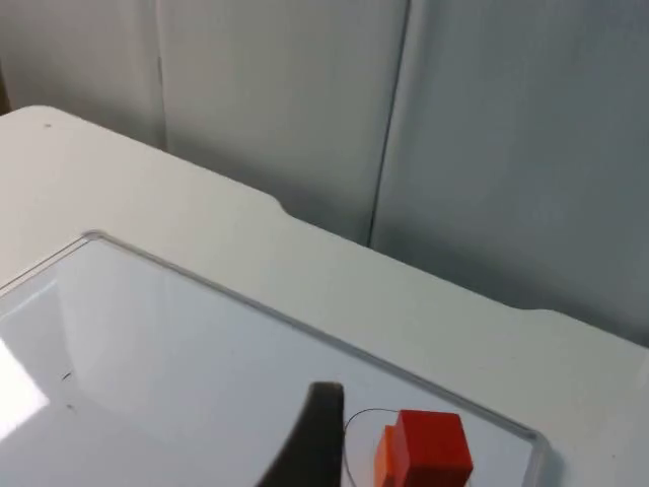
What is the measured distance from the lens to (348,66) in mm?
793

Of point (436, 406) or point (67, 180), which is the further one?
point (67, 180)

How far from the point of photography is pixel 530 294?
0.83 m

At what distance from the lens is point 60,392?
59.0cm

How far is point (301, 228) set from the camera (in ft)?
2.83

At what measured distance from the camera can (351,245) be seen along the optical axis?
2.773ft

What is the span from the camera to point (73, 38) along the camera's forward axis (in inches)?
40.89

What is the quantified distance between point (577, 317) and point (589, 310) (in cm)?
1.9

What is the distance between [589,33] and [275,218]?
450mm

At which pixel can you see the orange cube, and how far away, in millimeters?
(384, 459), 513 millimeters

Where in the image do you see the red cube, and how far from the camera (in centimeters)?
(434,446), 46.8 centimeters

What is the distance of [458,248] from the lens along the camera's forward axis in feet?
2.79

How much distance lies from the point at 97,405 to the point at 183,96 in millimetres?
558

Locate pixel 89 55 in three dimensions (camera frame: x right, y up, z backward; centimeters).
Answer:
(-38.9, 34.4, -104.0)

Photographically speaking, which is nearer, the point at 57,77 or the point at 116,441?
the point at 116,441

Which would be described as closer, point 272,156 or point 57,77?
point 272,156

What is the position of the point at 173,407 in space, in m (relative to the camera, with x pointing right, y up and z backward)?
(-0.142, -0.139, -0.591)

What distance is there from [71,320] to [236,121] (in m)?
0.42

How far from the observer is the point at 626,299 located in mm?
762
